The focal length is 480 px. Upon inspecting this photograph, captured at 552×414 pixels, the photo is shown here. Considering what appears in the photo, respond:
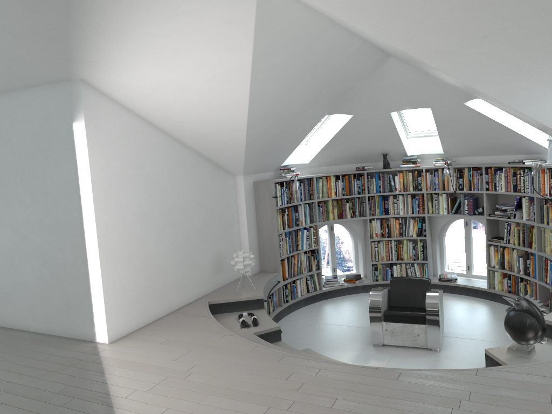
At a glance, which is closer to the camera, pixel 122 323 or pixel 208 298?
pixel 122 323

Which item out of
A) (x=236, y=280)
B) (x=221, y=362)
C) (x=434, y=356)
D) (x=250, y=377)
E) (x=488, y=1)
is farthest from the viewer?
(x=236, y=280)

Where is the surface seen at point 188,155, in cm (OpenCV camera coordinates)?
(-110, -46, 598)

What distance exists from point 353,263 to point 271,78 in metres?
13.3

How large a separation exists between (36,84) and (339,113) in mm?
3835

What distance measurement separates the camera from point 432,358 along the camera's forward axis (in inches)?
215

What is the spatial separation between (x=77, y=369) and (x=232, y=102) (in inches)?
111

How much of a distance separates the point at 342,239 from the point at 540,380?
23621 millimetres

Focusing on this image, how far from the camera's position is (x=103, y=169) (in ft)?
15.7

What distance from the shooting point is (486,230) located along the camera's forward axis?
714cm

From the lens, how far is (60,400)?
3.67 meters

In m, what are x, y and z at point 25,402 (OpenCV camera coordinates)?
(-1.93, 1.62, 3.67)

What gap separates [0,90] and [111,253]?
210cm

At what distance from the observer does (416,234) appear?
788cm

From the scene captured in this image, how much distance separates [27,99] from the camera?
492 centimetres

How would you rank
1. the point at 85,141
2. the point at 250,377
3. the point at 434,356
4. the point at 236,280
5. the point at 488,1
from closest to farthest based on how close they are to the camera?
the point at 488,1 < the point at 250,377 < the point at 85,141 < the point at 434,356 < the point at 236,280

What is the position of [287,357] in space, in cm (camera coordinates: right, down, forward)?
(10, 143, 413)

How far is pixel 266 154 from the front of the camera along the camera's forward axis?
6.64 m

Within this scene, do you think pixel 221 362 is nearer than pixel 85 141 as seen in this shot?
Yes

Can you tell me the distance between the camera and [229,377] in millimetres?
3851

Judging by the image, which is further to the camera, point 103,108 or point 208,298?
point 208,298

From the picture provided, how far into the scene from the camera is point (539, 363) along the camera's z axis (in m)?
3.69

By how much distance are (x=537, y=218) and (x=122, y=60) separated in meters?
5.42
